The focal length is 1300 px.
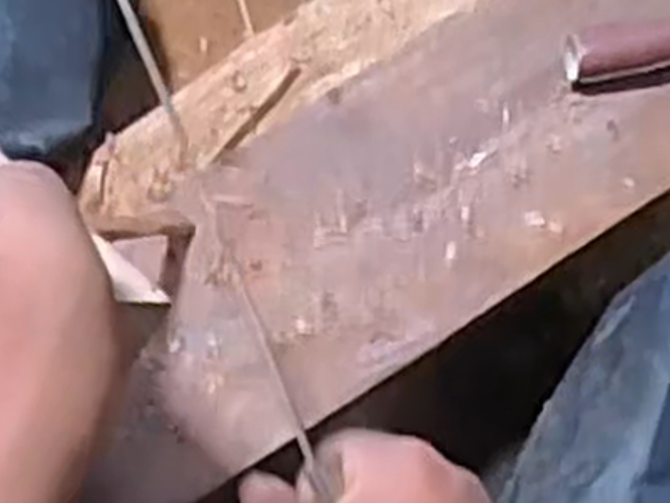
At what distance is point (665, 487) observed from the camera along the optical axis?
1.288 feet

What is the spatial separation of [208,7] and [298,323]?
27.2 centimetres

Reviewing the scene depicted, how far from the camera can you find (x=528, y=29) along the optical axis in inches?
20.93

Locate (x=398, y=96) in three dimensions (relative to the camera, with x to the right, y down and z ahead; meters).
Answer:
(0.026, -0.063, 0.530)

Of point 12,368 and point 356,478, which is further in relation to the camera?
point 356,478

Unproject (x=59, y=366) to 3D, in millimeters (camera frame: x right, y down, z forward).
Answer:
(-60, 25, 294)

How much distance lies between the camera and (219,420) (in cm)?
51.2

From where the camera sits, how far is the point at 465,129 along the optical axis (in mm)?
527

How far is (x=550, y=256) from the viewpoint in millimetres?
517

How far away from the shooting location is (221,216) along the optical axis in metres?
0.522

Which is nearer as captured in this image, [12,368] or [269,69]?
[12,368]

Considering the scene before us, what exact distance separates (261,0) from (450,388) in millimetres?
238

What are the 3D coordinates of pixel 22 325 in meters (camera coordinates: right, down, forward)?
(-0.067, 0.016, 0.293)

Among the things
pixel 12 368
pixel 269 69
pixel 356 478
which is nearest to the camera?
pixel 12 368

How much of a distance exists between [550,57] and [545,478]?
0.611 ft

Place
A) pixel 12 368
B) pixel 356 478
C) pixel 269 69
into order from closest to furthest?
pixel 12 368, pixel 356 478, pixel 269 69

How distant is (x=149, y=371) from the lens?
0.520 m

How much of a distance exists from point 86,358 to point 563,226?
26.5 centimetres

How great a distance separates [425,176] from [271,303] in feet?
0.261

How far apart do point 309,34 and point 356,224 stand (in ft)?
0.369

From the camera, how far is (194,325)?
0.519m

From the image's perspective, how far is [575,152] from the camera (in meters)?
0.521
